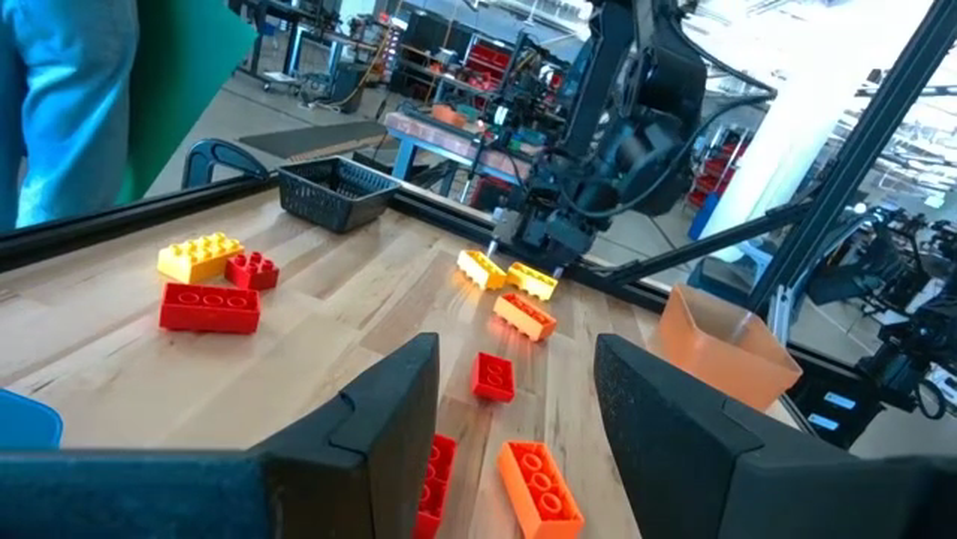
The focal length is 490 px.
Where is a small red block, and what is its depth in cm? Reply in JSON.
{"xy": [250, 270], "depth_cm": 42.4}
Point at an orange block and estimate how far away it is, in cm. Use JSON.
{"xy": [543, 502], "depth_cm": 29.6}
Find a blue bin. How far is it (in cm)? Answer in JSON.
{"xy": [32, 424], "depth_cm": 18.5}
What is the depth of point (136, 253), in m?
0.418
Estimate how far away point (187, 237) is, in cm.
47.3
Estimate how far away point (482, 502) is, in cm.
31.0
